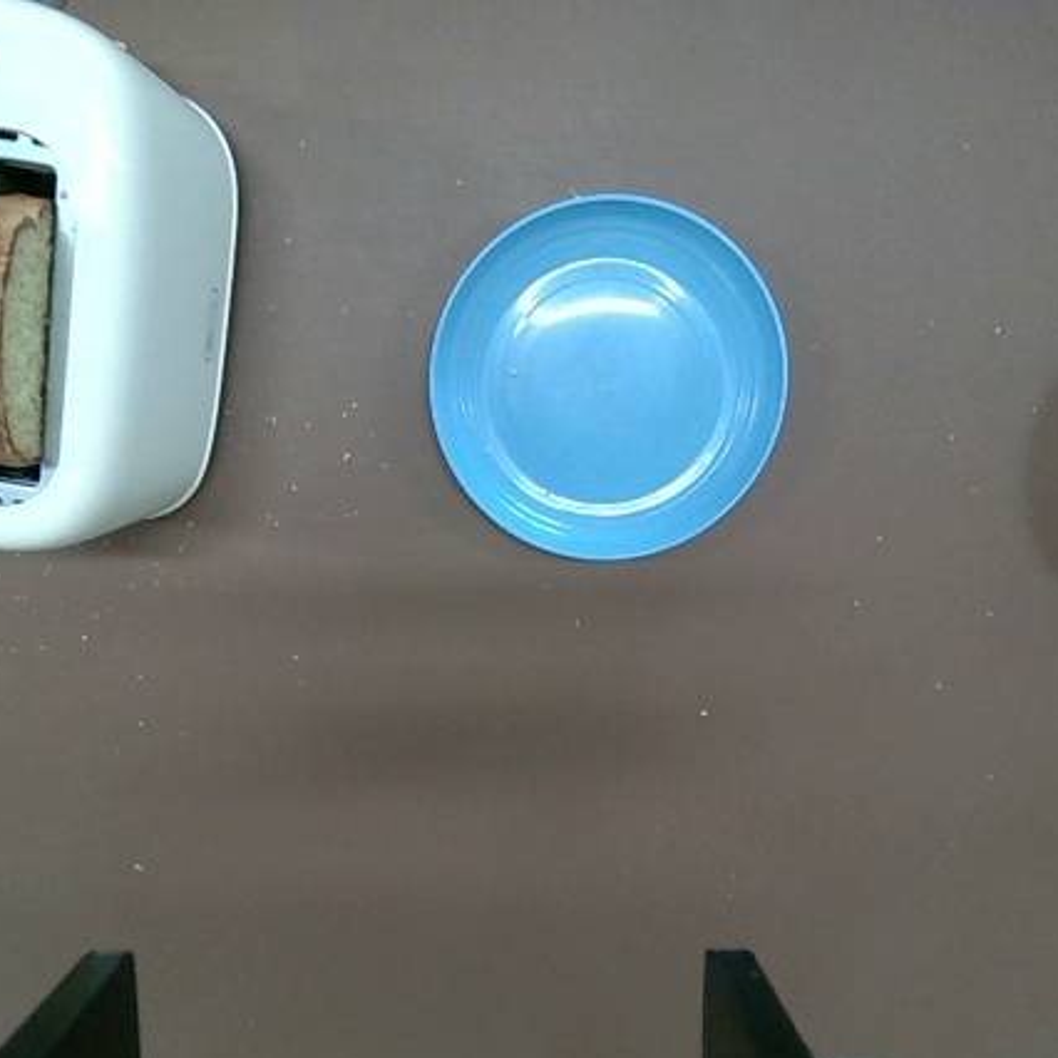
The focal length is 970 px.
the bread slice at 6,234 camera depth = 353 millimeters
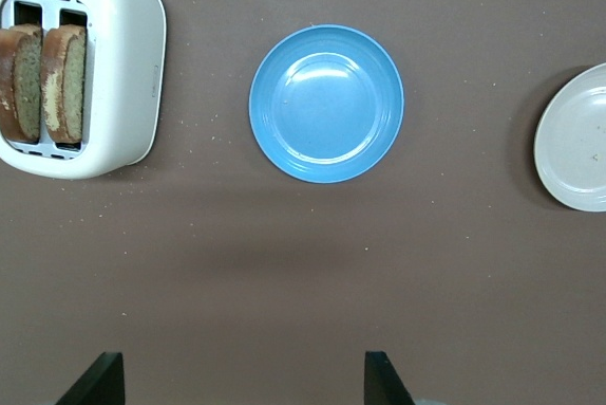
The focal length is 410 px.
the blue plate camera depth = 537 millimeters
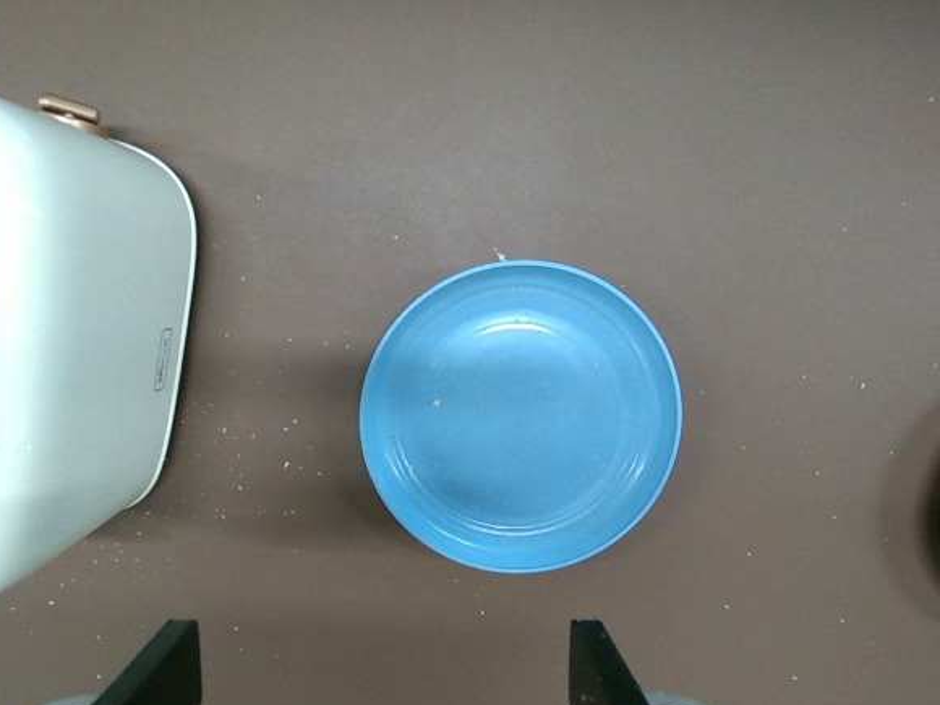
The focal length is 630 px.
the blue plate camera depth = 405 millimeters
